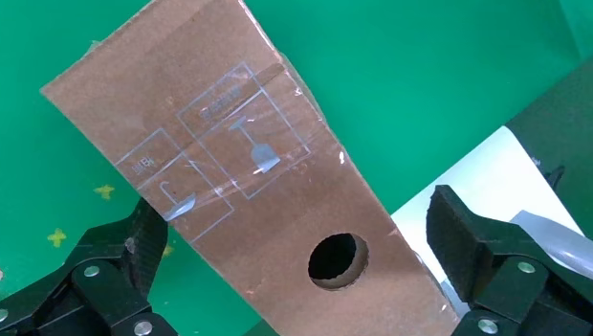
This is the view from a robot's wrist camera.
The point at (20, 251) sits 0.340 m from the camera.
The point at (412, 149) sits 0.421 m from the camera.
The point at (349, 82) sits 0.376 m from the camera.
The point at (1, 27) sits 0.280 m from the camera.
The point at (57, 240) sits 0.347 m from the camera.
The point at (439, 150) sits 0.432 m from the camera.
